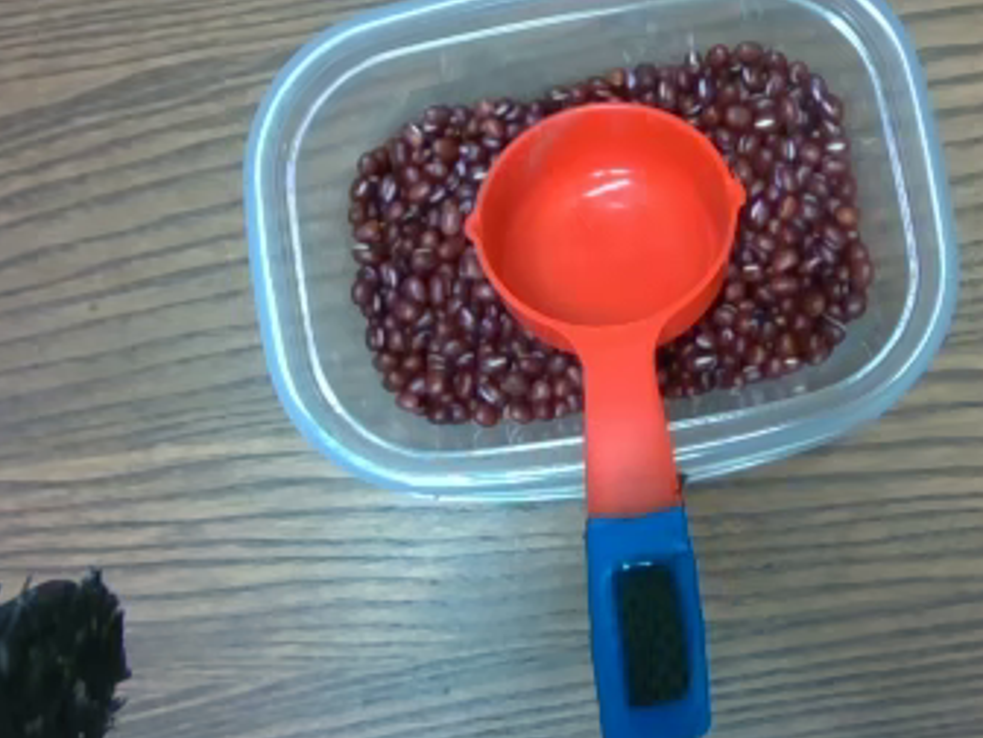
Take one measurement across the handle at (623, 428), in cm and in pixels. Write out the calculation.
True size ≈ 4.0 cm
Edge pixels: (609, 333), (636, 512)
Size in pixels = √((636 - 609)² + (512 - 333)²) = 181 px
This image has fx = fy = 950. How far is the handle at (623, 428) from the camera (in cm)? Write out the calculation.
Distance = focal length × true size / size in pixels = 950 × 4.0 / 181 = 21.0 cm
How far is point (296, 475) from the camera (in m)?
0.286
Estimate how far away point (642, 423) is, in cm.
20.6
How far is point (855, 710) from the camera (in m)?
0.272
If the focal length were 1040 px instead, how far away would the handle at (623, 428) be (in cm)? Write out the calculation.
Distance = focal length × true size / size in pixels = 1040 × 4.0 / 181 = 23.0 cm
